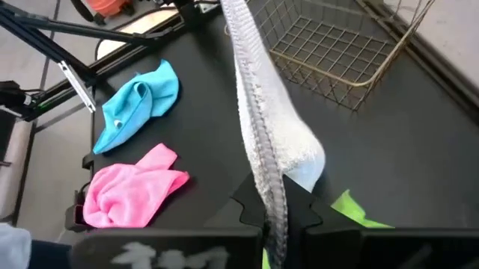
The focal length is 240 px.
In order to be centred horizontally, the basket at [333, 48] would have to be shifted to the left.
The way the pink towel at [130, 187] must go, vertically in the frame, to land at the cloth at [144, 99] is up.
If the robot picked up the basket at [333, 48], it would carry it to the pink towel at [130, 187] by moving it to the left in the frame.
